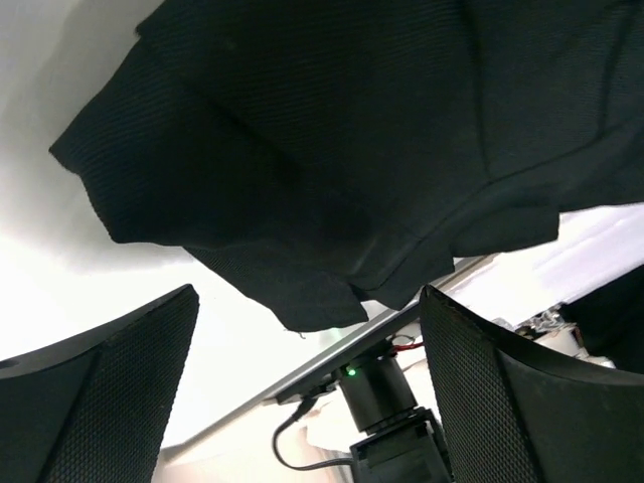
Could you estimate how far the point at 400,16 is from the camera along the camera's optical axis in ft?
0.251

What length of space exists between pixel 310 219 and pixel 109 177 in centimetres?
5.6

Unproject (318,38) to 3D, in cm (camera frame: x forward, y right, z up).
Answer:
(7.5, -0.1, 4.0)

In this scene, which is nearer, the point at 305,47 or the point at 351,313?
the point at 305,47

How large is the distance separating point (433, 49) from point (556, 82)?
51mm

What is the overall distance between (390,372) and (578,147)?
264mm

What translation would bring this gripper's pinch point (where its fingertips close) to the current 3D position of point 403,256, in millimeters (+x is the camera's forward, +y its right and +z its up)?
(28, 42, 12)

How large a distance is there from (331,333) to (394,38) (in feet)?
0.853

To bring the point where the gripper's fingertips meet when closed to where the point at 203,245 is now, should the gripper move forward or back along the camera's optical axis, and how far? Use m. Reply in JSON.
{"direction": "back", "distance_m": 0.043}

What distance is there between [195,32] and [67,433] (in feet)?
0.253

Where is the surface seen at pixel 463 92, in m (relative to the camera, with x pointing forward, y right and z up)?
(0.102, 0.037, 0.040)

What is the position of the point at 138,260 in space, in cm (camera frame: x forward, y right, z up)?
(14.2, -6.6, -0.5)

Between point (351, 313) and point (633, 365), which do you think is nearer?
point (351, 313)

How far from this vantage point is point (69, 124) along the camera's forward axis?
0.296 feet

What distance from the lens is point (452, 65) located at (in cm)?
9.2

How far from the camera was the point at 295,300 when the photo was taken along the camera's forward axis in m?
0.200

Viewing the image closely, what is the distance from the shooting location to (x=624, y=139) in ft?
0.523

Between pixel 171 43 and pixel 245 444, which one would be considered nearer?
pixel 171 43

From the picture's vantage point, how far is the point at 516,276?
381mm

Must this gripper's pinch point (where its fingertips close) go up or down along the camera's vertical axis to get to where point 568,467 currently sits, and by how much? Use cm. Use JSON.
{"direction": "down", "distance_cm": 1.9}

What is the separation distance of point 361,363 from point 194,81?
330 mm

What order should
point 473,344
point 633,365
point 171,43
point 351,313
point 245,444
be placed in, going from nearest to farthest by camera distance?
point 171,43
point 473,344
point 351,313
point 245,444
point 633,365

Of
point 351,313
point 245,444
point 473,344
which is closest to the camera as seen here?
point 473,344

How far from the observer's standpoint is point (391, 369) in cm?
36.5

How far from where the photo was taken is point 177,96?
0.249 ft

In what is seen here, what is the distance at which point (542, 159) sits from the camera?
0.154 m

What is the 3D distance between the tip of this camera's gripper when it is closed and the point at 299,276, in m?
0.023
